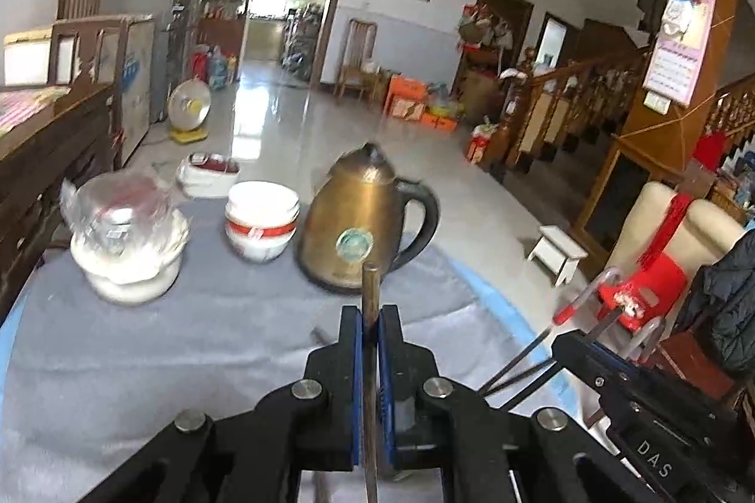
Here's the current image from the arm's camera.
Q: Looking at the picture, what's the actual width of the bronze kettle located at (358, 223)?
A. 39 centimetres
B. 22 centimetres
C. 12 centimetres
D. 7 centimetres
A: B
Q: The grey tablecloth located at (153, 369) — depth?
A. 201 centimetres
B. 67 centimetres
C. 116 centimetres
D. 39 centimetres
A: D
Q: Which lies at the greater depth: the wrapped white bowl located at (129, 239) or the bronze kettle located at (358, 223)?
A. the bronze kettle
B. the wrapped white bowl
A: A
